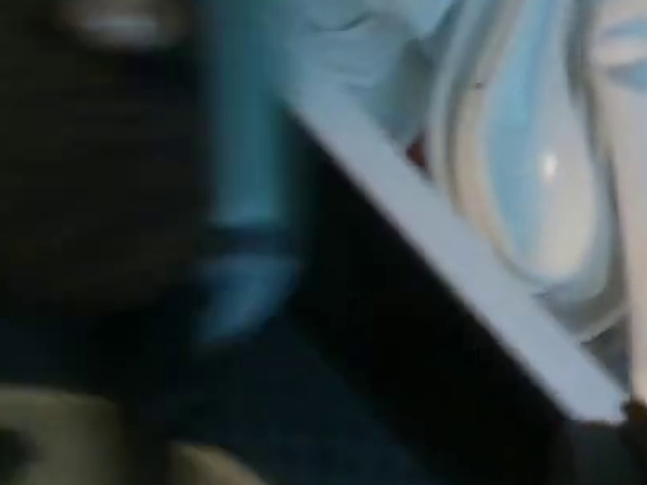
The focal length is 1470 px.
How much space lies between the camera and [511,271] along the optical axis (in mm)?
406

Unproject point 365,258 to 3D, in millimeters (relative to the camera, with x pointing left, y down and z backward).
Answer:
(-14, 5, -474)

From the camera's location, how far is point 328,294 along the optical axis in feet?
1.545

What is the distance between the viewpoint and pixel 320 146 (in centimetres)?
40.8

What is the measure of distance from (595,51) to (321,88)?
8.5 centimetres

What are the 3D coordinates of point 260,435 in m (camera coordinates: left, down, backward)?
(0.019, 0.059, -0.458)

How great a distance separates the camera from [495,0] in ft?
1.428

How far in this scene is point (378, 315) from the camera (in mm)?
472

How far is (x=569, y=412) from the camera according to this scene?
386 millimetres

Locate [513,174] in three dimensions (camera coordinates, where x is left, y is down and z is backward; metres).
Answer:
(-0.055, -0.020, -0.422)

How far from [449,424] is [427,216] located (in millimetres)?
98

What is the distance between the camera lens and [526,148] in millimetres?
425

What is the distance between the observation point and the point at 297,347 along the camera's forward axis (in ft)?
1.530

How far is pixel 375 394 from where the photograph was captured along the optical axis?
467 millimetres
